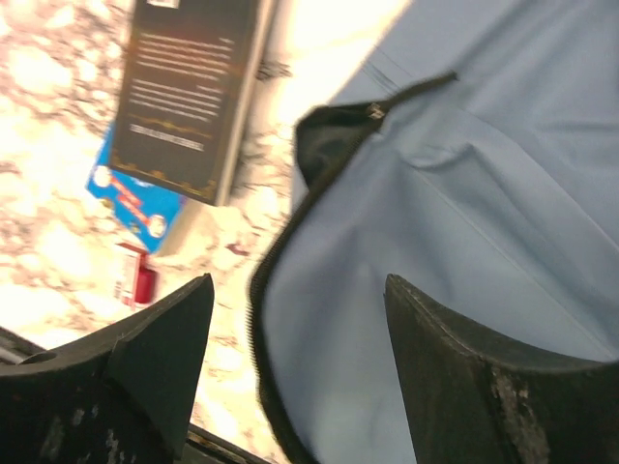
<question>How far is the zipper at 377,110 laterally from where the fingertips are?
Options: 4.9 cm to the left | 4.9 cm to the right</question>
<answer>4.9 cm to the right</answer>
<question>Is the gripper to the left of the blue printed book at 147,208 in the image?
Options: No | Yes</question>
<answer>No</answer>
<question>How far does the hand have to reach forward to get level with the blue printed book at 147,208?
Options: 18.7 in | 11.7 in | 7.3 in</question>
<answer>7.3 in</answer>
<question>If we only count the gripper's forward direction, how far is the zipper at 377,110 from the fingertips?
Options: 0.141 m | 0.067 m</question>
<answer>0.141 m</answer>
